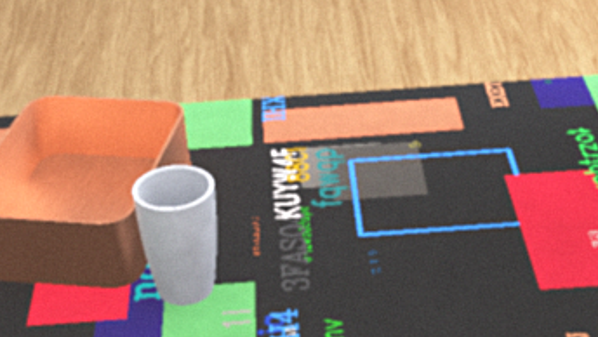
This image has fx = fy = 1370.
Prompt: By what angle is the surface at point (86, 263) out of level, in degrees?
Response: 90

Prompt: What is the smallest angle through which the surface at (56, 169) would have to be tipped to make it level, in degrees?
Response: 0

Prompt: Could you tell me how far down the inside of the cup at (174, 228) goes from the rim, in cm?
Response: 8.0

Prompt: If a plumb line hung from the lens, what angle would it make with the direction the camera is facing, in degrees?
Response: 58

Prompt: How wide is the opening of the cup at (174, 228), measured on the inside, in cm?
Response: 5.1

